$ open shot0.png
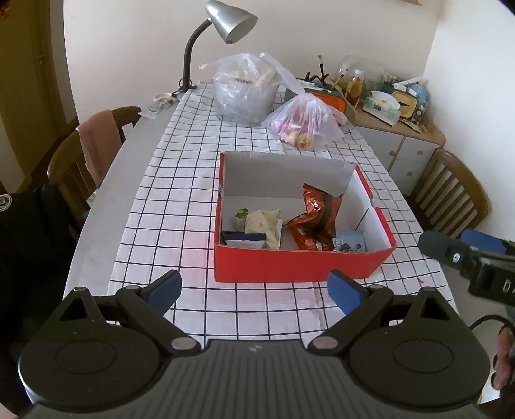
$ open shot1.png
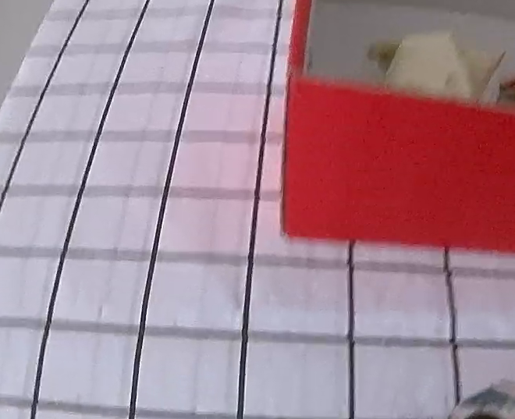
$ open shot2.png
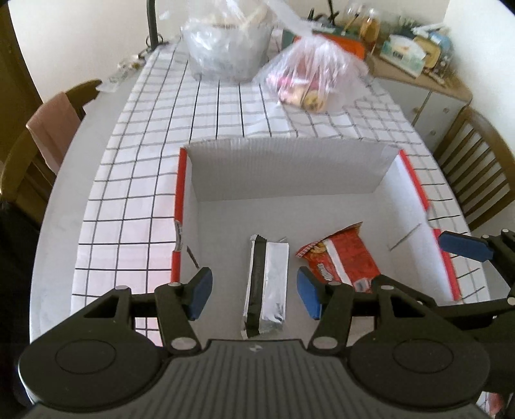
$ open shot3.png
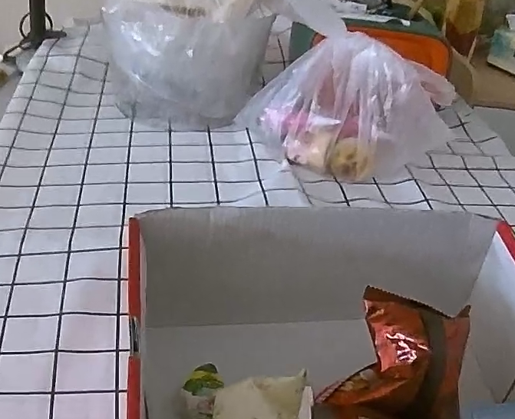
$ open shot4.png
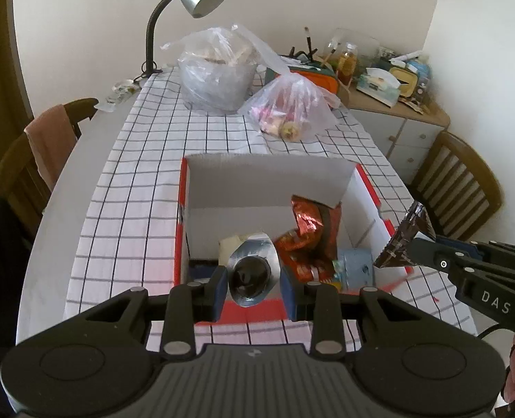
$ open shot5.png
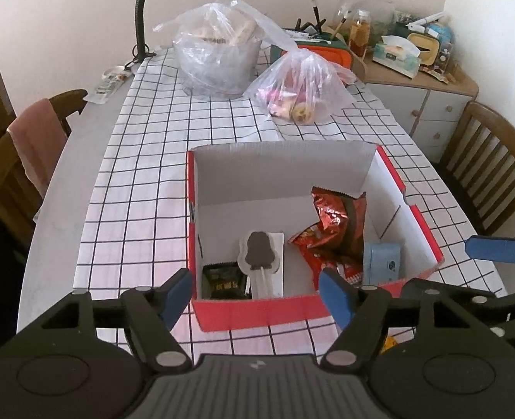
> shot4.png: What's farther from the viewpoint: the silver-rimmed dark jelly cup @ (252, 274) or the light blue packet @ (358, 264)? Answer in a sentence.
Between the silver-rimmed dark jelly cup @ (252, 274) and the light blue packet @ (358, 264), the one lying at greater depth is the light blue packet.
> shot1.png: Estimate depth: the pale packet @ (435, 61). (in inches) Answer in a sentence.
The pale packet @ (435, 61) appears at a camera distance of 9.6 inches.
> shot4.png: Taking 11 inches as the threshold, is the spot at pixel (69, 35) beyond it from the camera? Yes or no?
Yes
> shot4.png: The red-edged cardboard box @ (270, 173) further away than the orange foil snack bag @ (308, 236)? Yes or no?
Yes
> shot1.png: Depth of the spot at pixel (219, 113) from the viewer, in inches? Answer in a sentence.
The spot at pixel (219, 113) appears at a camera distance of 12.8 inches.
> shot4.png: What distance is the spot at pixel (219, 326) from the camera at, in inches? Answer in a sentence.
The z-distance from the camera to the spot at pixel (219, 326) is 11.7 inches.
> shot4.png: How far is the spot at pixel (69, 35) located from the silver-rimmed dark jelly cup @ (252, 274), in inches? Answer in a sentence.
distance from the spot at pixel (69, 35) to the silver-rimmed dark jelly cup @ (252, 274) is roughly 42.5 inches
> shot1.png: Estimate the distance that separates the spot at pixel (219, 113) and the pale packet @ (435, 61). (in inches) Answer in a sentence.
The estimated distance from the pale packet @ (435, 61) to the spot at pixel (219, 113) is 5.0 inches.
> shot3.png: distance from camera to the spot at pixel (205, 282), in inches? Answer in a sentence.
Relative to the camera, the spot at pixel (205, 282) sits at a depth of 16.1 inches.
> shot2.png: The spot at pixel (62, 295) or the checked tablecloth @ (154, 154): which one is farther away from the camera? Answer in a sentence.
Given the spot at pixel (62, 295) and the checked tablecloth @ (154, 154), the farther one from the lens is the checked tablecloth @ (154, 154).
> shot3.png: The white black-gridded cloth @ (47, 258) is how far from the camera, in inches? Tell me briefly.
The depth of the white black-gridded cloth @ (47, 258) is 18.9 inches.
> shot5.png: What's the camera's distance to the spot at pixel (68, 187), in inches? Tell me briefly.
The depth of the spot at pixel (68, 187) is 17.3 inches.
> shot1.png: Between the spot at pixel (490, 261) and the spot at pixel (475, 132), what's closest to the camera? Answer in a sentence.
Checking the spot at pixel (490, 261) against the spot at pixel (475, 132), the one with less depth is the spot at pixel (475, 132).
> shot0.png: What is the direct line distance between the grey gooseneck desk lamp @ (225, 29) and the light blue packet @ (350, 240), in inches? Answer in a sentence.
A straight line from the grey gooseneck desk lamp @ (225, 29) to the light blue packet @ (350, 240) would be 26.5 inches long.
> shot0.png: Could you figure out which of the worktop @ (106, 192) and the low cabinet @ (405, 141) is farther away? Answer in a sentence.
Of the worktop @ (106, 192) and the low cabinet @ (405, 141), the one farther from the camera is the low cabinet.
